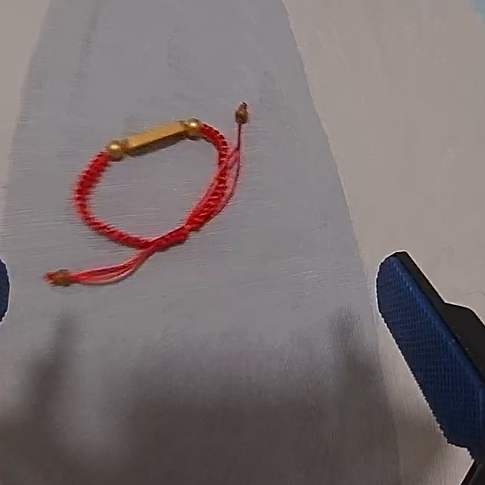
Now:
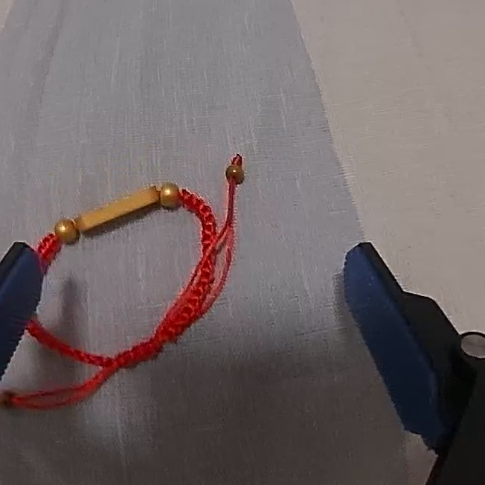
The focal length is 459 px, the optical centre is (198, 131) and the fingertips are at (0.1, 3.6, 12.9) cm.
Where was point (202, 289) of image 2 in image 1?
[218, 193]
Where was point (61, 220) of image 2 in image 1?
[112, 141]
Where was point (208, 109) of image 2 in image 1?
[221, 73]
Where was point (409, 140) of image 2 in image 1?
[372, 107]
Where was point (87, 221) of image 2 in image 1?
[132, 142]
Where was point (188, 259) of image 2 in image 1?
[208, 172]
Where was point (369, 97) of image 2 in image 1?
[342, 74]
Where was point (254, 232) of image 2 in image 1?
[256, 156]
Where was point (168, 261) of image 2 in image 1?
[193, 172]
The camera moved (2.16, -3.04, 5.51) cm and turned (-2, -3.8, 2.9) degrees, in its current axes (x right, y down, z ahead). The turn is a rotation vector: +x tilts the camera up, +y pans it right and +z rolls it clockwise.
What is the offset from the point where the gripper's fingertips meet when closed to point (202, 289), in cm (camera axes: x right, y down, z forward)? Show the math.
In image 1: (218, 193)
Lens distortion: small
Corrected for the turn = (218, 193) rotated by (2, 3.8, -2.9) degrees = (251, 175)
Shift in y = 175 - 289 = -114 px
Pixels from centre = 175 - 131 = 44 px
Depth = (focal length * move down - pixels from centre * move ahead) / shift = (459 * (-3.04) - 44 * 5.51) / (-114) = (-1395.36 - 242.44) / (-114) = -1637.8 / (-114) = 14.4 cm
Right of the camera ≈ 0.1 cm
Down from the camera ≈ 5.2 cm
Offset = (right, down, depth) - fingertips = (0.1, 5.2, 14.4) - (0.1, 3.6, 12.9) = (0.0, 1.6, 1.5) cm
Between the fingers? no
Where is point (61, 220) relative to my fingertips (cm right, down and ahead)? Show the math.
In image 1: (112, 141)
Lens distortion: small
Corrected for the turn = (112, 141) rotated by (2, 3.8, -2.9) degrees = (143, 128)
Shift in y = 128 - 220 = -92 px
Pixels from centre = 128 - 131 = -3 px
Depth = (focal length * move down - pixels from centre * move ahead) / shift = (459 * (-3.04) - (-3) * 5.51) / (-92) = (-1395.36 - (-16.53)) / (-92) = -1378.83 / (-92) = 15.0 cm
Right of the camera ≈ -4.7 cm
Down from the camera ≈ 3.0 cm
Offset = (right, down, depth) - fingertips = (-4.7, 3.0, 15.0) - (0.1, 3.6, 12.9) = (-4.8, -0.6, 2.1) cm
Between the fingers? no
